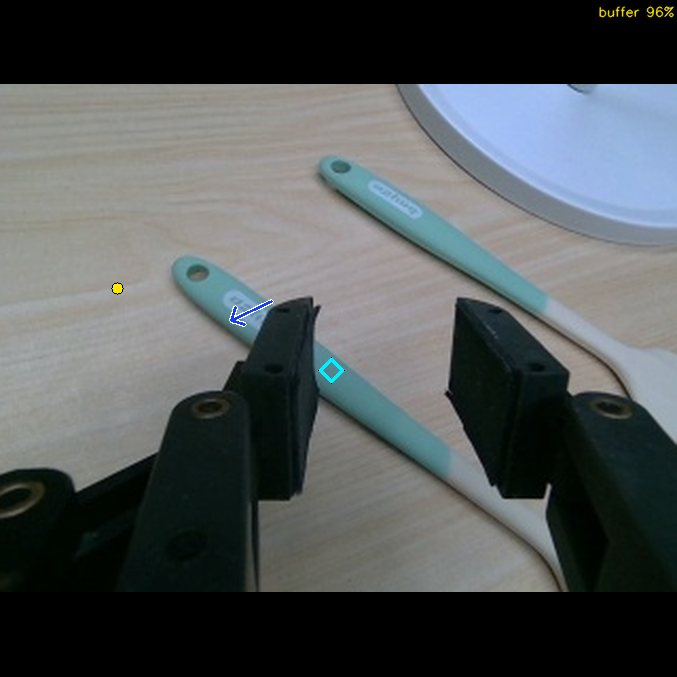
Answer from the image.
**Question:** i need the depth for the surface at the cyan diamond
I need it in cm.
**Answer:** 14.5 cm

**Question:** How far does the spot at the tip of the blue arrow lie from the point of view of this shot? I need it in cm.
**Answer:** 14.7 cm

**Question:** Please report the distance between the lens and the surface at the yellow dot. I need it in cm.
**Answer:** 15.0 cm

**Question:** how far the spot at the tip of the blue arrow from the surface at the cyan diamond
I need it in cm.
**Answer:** 3.5 cm

